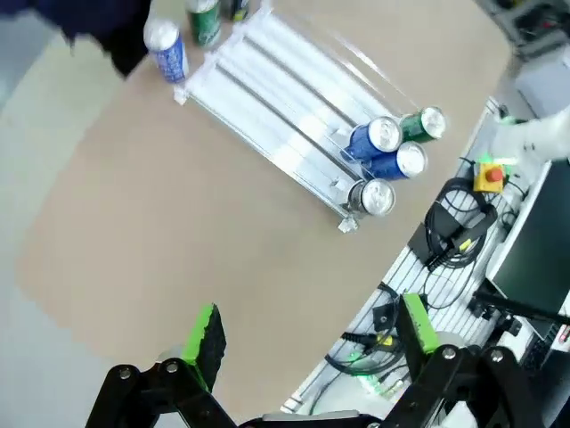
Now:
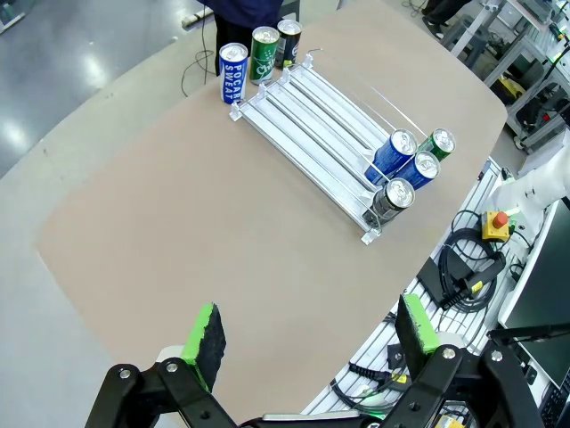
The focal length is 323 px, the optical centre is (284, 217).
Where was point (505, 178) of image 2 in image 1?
[502, 117]
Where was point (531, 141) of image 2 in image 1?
[529, 49]
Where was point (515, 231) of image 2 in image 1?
[509, 181]
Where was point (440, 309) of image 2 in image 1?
[426, 268]
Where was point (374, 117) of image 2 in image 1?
[351, 72]
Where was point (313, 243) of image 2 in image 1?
[286, 239]
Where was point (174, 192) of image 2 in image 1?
[130, 204]
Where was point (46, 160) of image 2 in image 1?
[12, 130]
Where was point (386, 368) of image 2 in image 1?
[371, 330]
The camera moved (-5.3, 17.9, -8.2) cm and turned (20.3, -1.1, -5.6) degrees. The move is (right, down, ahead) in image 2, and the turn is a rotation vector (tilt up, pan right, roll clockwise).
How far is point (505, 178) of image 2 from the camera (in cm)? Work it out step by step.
Match in image 1: (502, 117)
Lens distortion: too large to triangulate
Depth ≈ 89.2 cm
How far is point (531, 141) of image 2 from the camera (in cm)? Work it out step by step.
Match in image 1: (529, 49)
Lens distortion: too large to triangulate
Depth ≈ 187.7 cm
